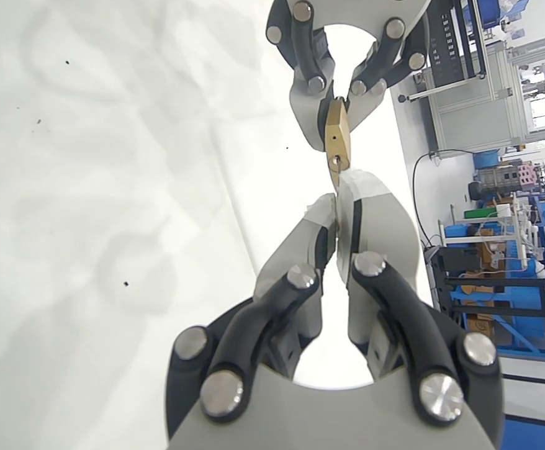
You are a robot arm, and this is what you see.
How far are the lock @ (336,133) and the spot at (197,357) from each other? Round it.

0.14 meters

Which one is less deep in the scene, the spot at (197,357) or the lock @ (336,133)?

the spot at (197,357)

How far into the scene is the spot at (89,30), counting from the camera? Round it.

0.20 meters

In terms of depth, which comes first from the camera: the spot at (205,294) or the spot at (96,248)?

the spot at (96,248)

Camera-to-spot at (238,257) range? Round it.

0.27 meters

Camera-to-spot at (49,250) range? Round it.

0.19 meters

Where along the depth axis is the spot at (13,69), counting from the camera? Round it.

0.17 meters

